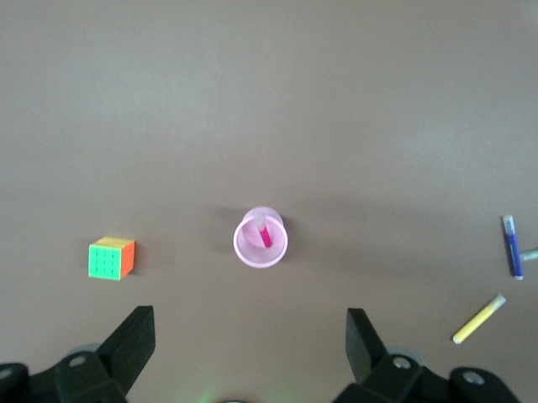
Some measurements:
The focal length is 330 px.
L/R offset to the pink cup from the tips? Answer: left: 3.2 cm
Quick one: depth of the pink marker @ (256, 216)? Answer: 54.4 cm
if the hand moves 21 cm straight ahead, does it still fall short of the pink cup
(Y/N) Answer: Y
